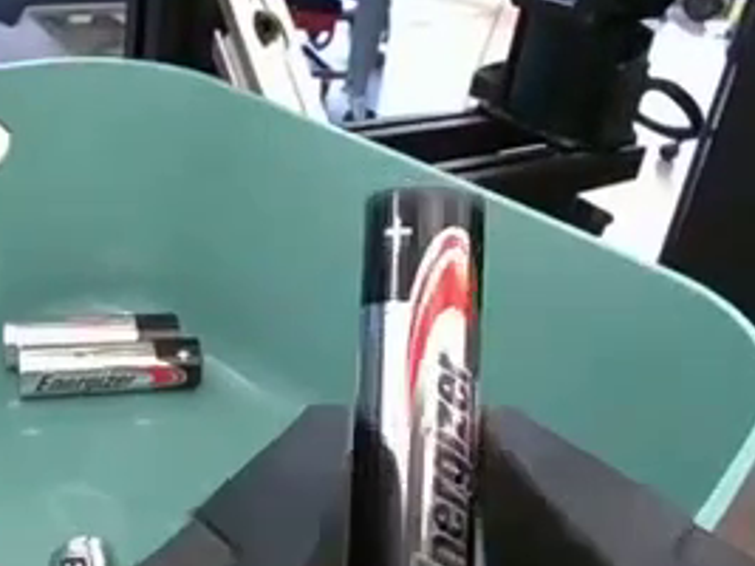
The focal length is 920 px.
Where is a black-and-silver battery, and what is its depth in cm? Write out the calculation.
Location: (425, 423)
Endpoints: (355, 415), (479, 418)
Span in pixels = sqrt((479 - 355)^2 + (418 - 415)^2) = 124 px
Actual span ≈ 1.3 cm
Distance = focal length * actual span / span in pixels = 920 * 1.3 / 124 = 9.6 cm
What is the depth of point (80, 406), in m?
0.25
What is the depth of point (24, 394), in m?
0.24
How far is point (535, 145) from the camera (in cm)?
46.3
